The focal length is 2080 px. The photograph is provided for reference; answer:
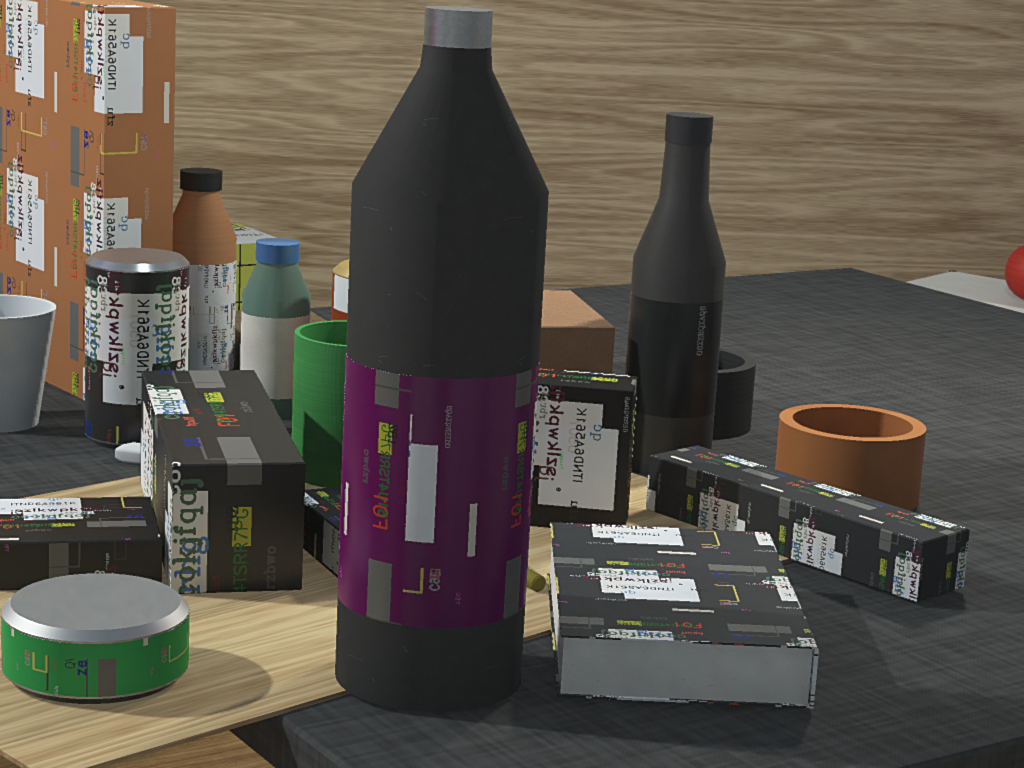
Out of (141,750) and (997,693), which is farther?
(997,693)

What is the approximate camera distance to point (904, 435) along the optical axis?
129.1 centimetres

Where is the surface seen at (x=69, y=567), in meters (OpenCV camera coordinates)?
(-0.228, 0.094, 1.071)

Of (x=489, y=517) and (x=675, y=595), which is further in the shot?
(x=675, y=595)

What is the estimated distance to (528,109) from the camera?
368.1 centimetres

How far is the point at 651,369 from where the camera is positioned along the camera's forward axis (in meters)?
1.33

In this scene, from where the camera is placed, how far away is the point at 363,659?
0.95 meters

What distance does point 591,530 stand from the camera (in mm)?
1118

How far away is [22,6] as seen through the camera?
4.820 feet

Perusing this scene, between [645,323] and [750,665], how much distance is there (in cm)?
40.3

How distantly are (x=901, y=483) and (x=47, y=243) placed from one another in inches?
24.49

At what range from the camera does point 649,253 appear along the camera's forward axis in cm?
132.3

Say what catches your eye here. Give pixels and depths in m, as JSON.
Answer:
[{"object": "can", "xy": [130, 334], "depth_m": 1.320}, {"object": "bottle", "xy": [677, 301], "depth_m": 1.318}]

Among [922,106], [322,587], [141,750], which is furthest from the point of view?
[922,106]

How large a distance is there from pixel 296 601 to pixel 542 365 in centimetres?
31.3

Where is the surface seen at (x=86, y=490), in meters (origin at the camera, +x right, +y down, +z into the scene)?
(-0.254, 0.064, 1.243)

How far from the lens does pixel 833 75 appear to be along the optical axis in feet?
12.21

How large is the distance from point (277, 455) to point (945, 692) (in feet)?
1.18
